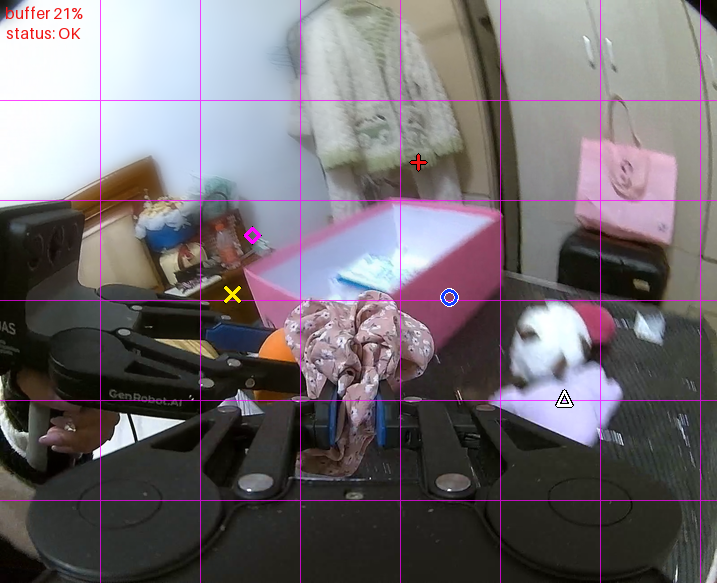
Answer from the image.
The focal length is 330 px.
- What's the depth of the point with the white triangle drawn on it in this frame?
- 229 millimetres
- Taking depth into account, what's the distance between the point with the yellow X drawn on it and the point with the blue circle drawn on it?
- 996 millimetres
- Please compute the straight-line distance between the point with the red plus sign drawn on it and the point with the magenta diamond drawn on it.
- 853 millimetres
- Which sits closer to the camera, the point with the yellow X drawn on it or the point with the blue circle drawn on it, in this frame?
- the point with the blue circle drawn on it
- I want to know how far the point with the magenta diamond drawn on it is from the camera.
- 1529 millimetres
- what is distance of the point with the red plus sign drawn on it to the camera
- 1105 millimetres
